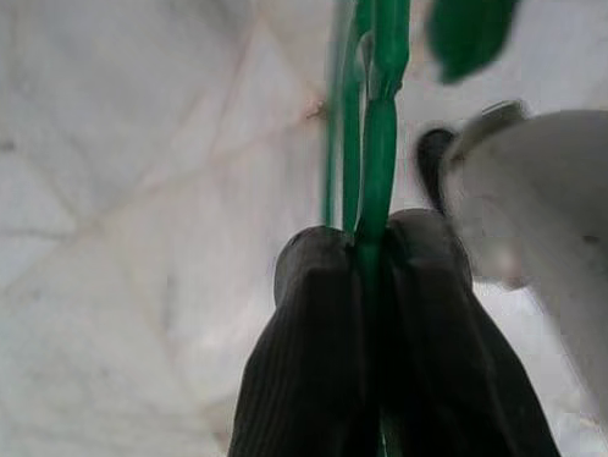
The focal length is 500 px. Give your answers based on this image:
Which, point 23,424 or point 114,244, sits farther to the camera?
point 23,424

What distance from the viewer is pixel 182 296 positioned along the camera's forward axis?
70.6cm

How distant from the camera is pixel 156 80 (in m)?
0.632

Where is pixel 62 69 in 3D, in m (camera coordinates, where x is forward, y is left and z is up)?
(0.652, 0.310, 0.206)

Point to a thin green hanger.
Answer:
(377,108)

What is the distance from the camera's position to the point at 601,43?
53.0 cm

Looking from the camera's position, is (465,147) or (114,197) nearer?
(465,147)

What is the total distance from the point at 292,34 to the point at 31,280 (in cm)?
52.0

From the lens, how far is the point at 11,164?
0.706 metres

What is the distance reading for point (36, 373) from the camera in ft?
2.640

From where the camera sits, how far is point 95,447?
0.818 metres

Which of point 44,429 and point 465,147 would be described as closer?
point 465,147

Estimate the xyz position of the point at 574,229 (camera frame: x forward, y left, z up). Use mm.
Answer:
(149, -84, 0)

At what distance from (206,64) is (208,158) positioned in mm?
117

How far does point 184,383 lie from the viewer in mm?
744

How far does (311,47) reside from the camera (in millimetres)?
586

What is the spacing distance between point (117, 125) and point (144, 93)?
0.188ft

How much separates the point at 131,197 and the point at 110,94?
0.135m
